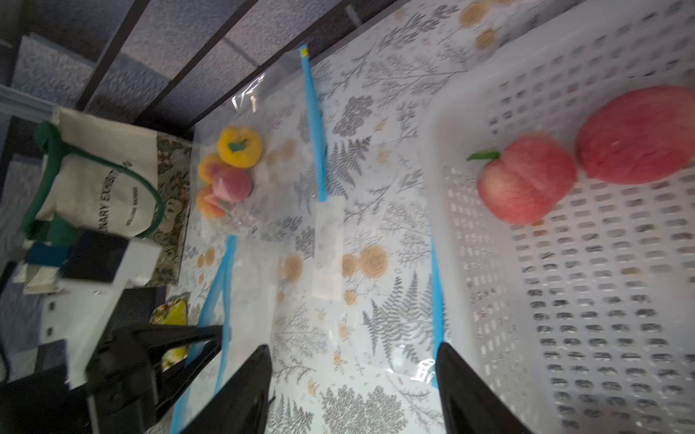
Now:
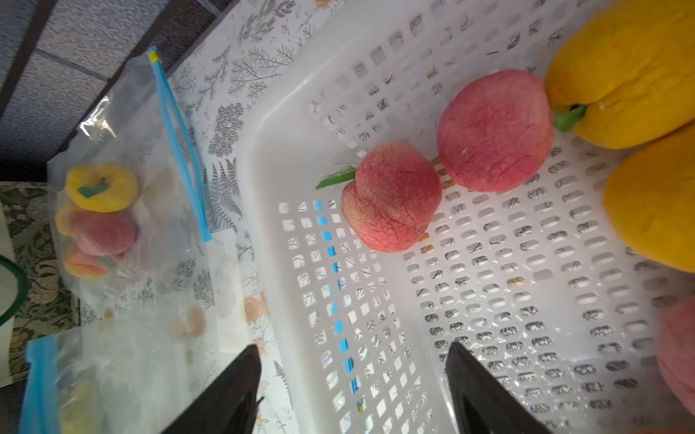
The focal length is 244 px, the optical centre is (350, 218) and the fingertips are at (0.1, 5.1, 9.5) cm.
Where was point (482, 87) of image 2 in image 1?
[641, 95]
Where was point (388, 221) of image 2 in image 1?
[532, 190]
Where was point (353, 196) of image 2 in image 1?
[498, 169]
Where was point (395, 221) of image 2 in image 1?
[538, 191]
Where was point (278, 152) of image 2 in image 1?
[453, 124]
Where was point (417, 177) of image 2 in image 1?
[563, 160]
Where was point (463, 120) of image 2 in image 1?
[618, 119]
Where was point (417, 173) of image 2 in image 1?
[565, 157]
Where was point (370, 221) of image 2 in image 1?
[513, 189]
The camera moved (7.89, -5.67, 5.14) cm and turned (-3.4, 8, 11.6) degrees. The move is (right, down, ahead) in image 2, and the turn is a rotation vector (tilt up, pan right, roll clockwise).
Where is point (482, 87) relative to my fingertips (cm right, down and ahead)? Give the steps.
In image 1: (641, 95)
Lens distortion: small
With the camera's turn undone = (641, 95) rotated by (3.4, -8, -11.6) degrees = (551, 46)
Shift in x = 551 - 482 = 69 px
Pixels from centre = 551 - 350 = 201 px
Depth = (focal length * move right - pixels from centre * move ahead) / shift = (244 * 7.89 - 201 * 5.14) / 69 = (1925.16 - 1033.14) / 69 = 892.02 / 69 = 12.9 cm
Right of the camera ~ 7.0 cm
Down from the camera ~ -6.5 cm
Offset = (right, down, depth) - fingertips = (7.0, -6.5, 12.9) - (0.1, 5.1, 9.5) = (6.9, -11.6, 3.4) cm
Between the fingers? no
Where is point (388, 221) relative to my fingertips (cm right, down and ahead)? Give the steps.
In image 1: (532, 190)
Lens distortion: small
With the camera's turn undone = (532, 190) rotated by (3.4, -8, -11.6) degrees = (476, 148)
Shift in x = 476 - 388 = 88 px
Pixels from centre = 476 - 350 = 126 px
Depth = (focal length * move right - pixels from centre * move ahead) / shift = (244 * 7.89 - 126 * 5.14) / 88 = (1925.16 - 647.64) / 88 = 1277.52 / 88 = 14.5 cm
Right of the camera = (x - centre x) * depth / focal length = (388 - 350) * 14.5 / 244 = 2.3 cm
Down from the camera = (y - centre y) * depth / focal length = (221 - 218) * 14.5 / 244 = 0.2 cm
Offset = (right, down, depth) - fingertips = (2.3, 0.2, 14.5) - (0.1, 5.1, 9.5) = (2.2, -4.9, 5.0) cm
Between the fingers? no
